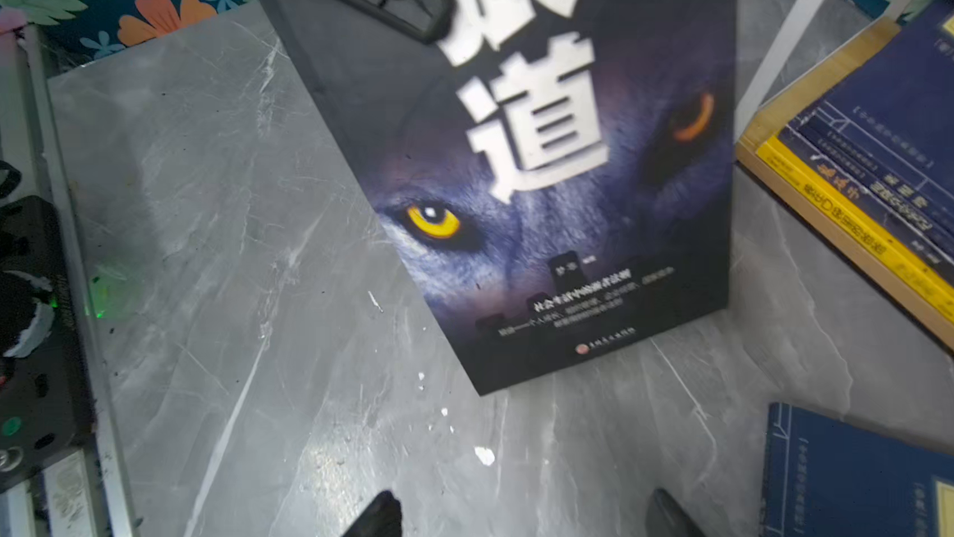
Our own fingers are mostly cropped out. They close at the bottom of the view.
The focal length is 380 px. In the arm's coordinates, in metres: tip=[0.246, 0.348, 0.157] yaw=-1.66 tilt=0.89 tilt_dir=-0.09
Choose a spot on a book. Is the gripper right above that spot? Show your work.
Book: at (895, 530)
Going straight down, the gripper lands at: (514, 490)
Offset right in the picture ≈ 0.210 m
Offset up in the picture ≈ -0.021 m
Picture right, in the arm's axes = (cos(yaw), sin(yaw)) = (cos(-1.66), sin(-1.66)) = (-0.089, -0.996)
Picture up, in the arm's axes = (-sin(yaw), cos(yaw)) = (0.996, -0.089)
Move = offset right · picture right + offset up · picture up = 0.210 · (-0.089, -0.996) + (-0.021) · (0.996, -0.089) = (-0.040, -0.207) m
Goal = tip + move = (0.246, 0.348) + (-0.040, -0.207) = (0.206, 0.141) m
Length of the move = √((-0.040)² + (-0.207)²) = 0.211 m
Lined up (within 0.02 m)? 0.211 ≥ 0.02, so no
